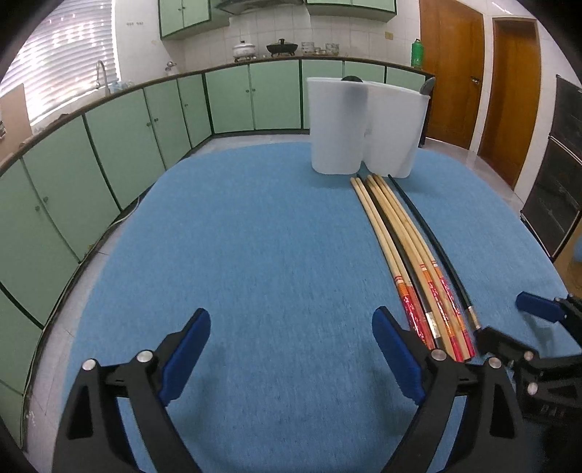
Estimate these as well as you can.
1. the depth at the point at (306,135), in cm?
Around 190.4 centimetres.
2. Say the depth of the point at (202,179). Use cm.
Around 27.8 centimetres.
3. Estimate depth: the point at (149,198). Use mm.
Around 261 millimetres.
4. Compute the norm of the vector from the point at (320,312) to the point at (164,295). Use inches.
Around 4.7 inches.
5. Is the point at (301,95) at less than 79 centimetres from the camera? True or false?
False.
